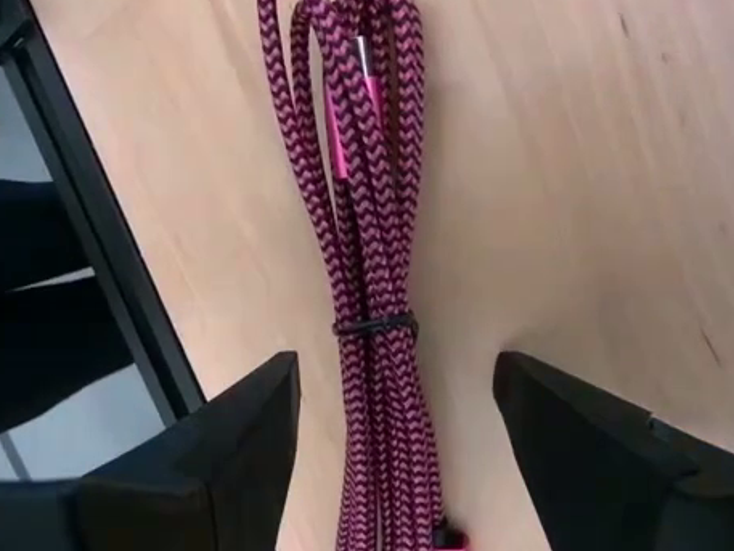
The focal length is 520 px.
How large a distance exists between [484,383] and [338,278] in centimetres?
3.5

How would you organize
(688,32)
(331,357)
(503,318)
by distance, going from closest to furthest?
1. (688,32)
2. (503,318)
3. (331,357)

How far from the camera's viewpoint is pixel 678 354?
87mm

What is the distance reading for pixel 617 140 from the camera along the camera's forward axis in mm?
81

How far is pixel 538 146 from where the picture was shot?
0.085m

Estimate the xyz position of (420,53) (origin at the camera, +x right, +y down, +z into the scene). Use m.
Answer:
(0.009, -0.037, 0.087)

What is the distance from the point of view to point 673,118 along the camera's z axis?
0.256 ft

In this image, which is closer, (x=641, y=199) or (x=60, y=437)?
(x=641, y=199)

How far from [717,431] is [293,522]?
99 millimetres

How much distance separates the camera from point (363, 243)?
98 mm

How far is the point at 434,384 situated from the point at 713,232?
0.179 ft

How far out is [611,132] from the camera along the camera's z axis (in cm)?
8.1

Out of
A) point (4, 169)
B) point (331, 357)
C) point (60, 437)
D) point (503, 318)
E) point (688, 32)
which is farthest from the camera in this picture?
point (60, 437)

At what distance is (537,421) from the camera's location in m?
0.091

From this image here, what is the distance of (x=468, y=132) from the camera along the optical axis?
88mm

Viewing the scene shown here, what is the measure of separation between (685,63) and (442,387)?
67mm

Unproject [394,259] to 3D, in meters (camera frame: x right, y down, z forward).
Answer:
(0.005, -0.003, 0.098)

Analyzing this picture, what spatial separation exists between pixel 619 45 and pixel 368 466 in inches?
3.51

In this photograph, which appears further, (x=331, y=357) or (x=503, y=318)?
(x=331, y=357)

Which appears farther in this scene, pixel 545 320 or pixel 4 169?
pixel 4 169

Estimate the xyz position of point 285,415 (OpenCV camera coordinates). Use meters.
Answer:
(-0.014, 0.023, 0.086)

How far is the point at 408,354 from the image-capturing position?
4.02 inches
